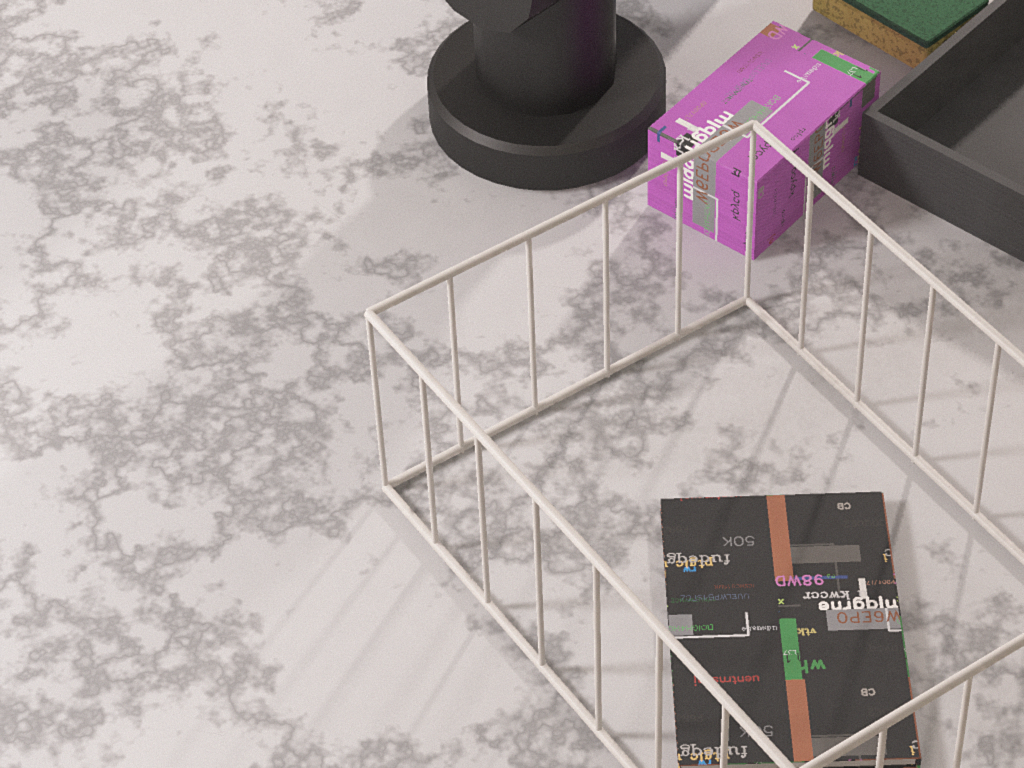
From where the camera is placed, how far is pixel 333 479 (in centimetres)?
148.4

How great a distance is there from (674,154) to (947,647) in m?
0.34

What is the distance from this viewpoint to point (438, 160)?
1656 millimetres

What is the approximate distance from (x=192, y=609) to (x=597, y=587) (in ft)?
0.83

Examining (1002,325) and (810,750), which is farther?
(1002,325)

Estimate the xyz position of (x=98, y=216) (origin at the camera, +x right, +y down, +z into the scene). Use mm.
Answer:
(-243, -99, 1632)

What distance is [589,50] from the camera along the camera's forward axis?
1603 mm

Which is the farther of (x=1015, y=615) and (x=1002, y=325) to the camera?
(x=1002, y=325)

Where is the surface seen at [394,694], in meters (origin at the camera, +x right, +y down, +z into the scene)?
(-0.059, 0.155, 1.384)

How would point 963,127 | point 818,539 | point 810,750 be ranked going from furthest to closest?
point 963,127 > point 818,539 > point 810,750

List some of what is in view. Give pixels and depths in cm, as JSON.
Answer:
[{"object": "box", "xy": [786, 102], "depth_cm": 159.0}]

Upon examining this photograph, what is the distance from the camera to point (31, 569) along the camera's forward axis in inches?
56.98

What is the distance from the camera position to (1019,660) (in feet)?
4.55

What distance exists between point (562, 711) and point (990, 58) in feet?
1.80

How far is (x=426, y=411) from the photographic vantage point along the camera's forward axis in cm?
137.0

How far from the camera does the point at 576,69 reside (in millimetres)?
1607

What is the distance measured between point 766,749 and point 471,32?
0.63m

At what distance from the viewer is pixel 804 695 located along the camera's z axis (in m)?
1.36
